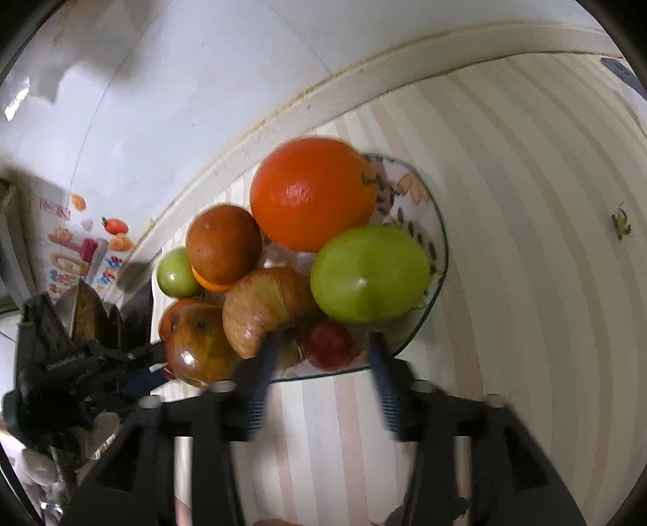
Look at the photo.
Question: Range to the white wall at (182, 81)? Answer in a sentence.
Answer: The camera is 0.158m from the white wall at (182, 81).

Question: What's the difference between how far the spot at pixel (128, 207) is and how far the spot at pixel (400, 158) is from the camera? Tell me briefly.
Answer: Just about 0.119m.

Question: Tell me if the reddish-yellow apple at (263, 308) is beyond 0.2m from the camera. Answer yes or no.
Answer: no

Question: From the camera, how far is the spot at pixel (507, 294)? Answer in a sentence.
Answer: That's 0.107m.

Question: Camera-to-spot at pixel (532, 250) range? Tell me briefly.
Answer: About 0.103m from the camera.

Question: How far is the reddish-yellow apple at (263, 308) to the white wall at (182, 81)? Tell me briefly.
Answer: Approximately 0.235m.

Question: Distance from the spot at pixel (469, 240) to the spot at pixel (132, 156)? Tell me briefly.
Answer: Roughly 0.356m in a straight line.

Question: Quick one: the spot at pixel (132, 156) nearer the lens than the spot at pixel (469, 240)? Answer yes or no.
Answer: no

